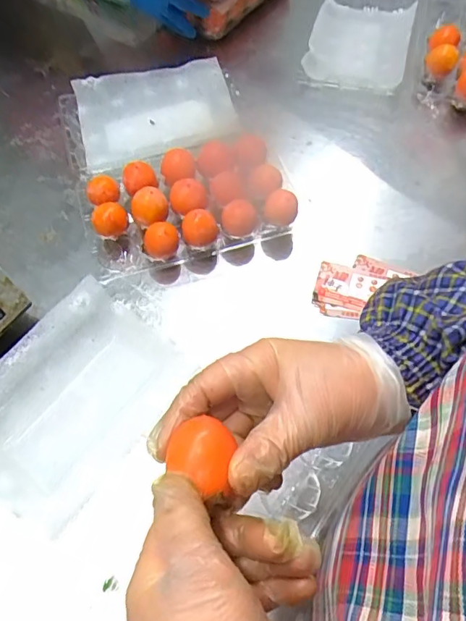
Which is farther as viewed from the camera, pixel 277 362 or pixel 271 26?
pixel 271 26

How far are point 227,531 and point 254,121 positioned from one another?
512 millimetres

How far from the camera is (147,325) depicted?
49.7 cm

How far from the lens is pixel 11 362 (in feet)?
1.434

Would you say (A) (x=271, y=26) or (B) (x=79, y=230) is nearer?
(B) (x=79, y=230)

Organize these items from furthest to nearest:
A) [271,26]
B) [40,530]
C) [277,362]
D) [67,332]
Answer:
[271,26] > [67,332] > [40,530] > [277,362]

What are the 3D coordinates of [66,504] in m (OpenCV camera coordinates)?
(-0.142, 0.166, 0.410)

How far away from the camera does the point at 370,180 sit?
1.892ft

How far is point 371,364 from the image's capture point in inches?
10.22

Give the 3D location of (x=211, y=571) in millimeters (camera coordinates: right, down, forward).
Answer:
(-8, 102, 188)

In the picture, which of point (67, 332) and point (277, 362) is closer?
point (277, 362)

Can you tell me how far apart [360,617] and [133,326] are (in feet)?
1.122

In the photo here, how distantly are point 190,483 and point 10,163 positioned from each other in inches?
20.76

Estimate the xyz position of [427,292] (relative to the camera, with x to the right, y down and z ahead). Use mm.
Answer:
(125, -12, 310)

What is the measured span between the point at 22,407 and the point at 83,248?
7.60 inches

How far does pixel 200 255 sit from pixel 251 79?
0.310 metres

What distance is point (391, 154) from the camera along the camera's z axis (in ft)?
2.021

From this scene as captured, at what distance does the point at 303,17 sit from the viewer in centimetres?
80.6

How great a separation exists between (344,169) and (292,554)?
18.60 inches

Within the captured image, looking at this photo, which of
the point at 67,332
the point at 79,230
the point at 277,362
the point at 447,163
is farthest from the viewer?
the point at 447,163

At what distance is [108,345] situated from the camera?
474mm

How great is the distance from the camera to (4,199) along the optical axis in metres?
0.572

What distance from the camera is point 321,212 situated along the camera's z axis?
0.567 meters
